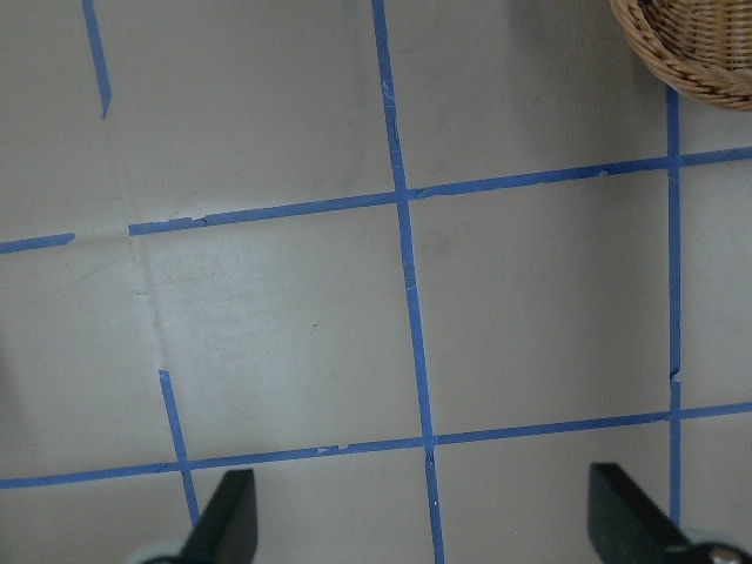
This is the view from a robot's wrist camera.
**how far away is the basket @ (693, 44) from the camera in this shot
Answer in millimeters. Format: JSON**
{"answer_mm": 438}

**Does the hand have to go higher or lower in its camera image to point at the basket? Format: JSON**
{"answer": "up"}

**Does the basket lie on the left-hand or right-hand side of the gripper? Format: JSON**
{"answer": "right"}

